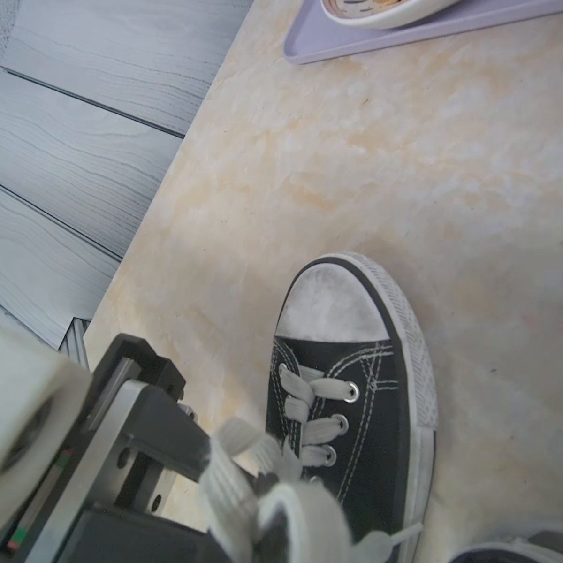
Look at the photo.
offset to the lilac tray at (320, 40), gripper frame: 6cm right / 16cm up / 31cm forward
camera depth of the shoe at (351, 411): 15cm
the shoe at (351, 411) left-right relation to gripper: Right
